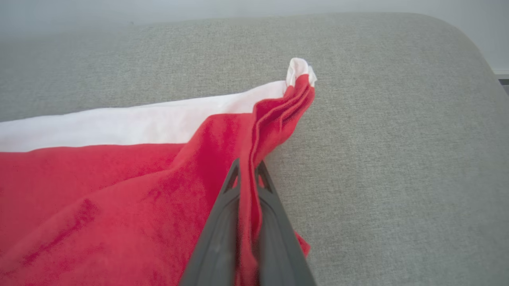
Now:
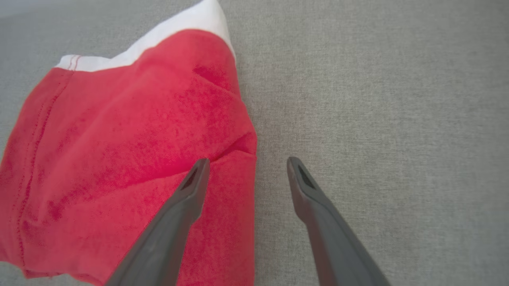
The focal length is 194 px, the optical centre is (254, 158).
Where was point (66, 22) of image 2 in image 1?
out of view
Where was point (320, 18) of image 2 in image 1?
[171, 73]
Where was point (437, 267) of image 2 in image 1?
out of view
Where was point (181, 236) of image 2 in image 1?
on the gripper
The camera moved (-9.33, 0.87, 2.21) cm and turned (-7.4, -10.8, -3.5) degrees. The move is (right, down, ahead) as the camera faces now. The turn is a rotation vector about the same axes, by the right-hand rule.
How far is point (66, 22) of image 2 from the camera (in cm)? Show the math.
In image 1: out of view, so can't triangulate
Depth ≈ 22.5 cm
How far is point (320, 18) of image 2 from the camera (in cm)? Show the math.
In image 1: (171, 73)
Lens distortion: small
With the camera's turn undone = (171, 73) rotated by (7.4, 10.8, 3.5) degrees = (213, 43)
Disparity in x = 213 - 320 = -107 px
Pixels from centre = 213 - 254 = -41 px
Depth = (focal length * move right - pixels from centre * move ahead) / disparity = (194 * (-9.33) - (-41) * 2.21) / (-107) = (-1810.02 - (-90.61)) / (-107) = -1719.41 / (-107) = 16.1 cm
